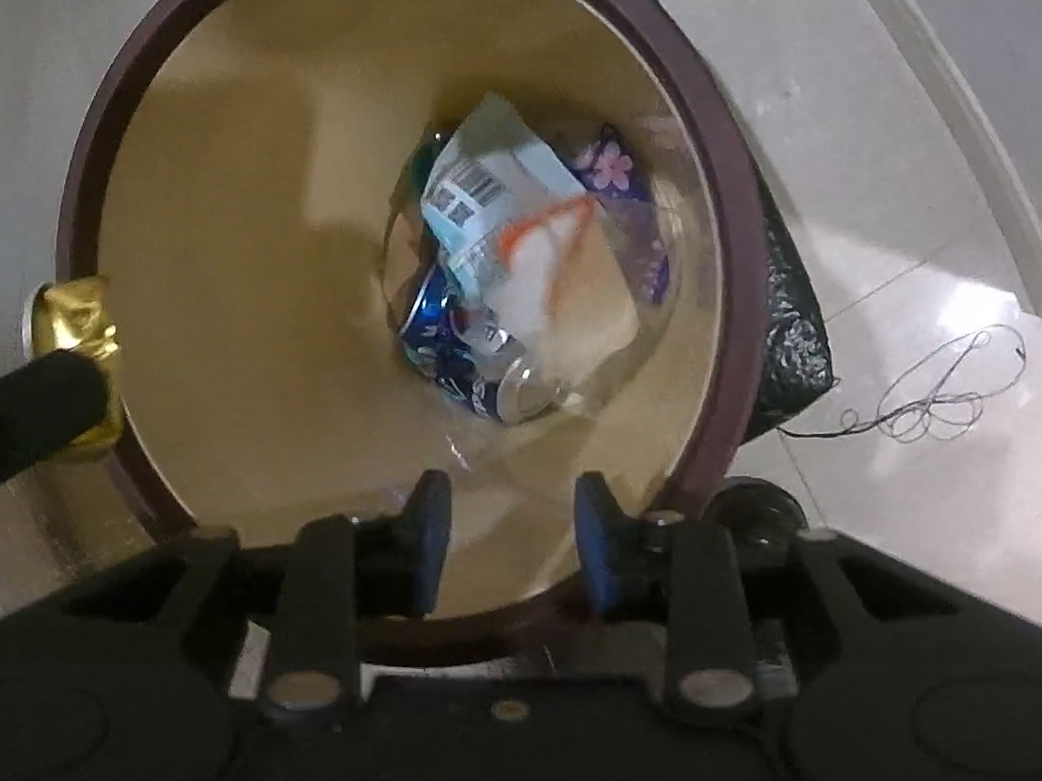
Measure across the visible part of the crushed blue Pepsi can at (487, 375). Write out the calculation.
Actual span ≈ 10.0 cm
Opposite edges: (412, 300), (530, 418)
Span in pixels = √((530 − 412)² + (418 − 300)²) = 167 px
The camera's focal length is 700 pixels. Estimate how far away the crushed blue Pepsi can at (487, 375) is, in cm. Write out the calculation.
Depth = focal length × actual span / span in pixels = 700 × 10.0 / 167 = 41.9 cm
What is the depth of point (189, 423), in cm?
27.0
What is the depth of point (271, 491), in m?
0.289
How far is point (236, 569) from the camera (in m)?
0.084
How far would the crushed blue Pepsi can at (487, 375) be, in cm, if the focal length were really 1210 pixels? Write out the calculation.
Depth = focal length × actual span / span in pixels = 1210 × 10.0 / 167 = 72.5 cm
